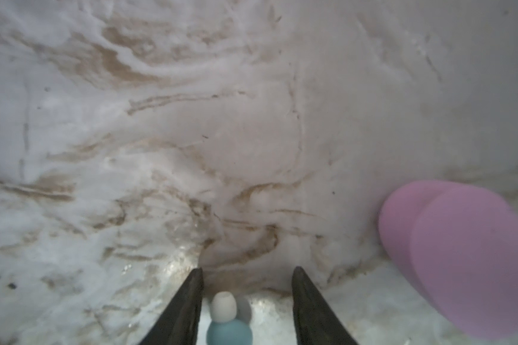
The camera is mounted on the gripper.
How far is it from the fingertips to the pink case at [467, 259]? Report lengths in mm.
86
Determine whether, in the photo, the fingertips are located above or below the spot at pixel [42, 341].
above
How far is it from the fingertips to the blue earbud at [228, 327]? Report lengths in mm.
20
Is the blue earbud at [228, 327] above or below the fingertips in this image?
below
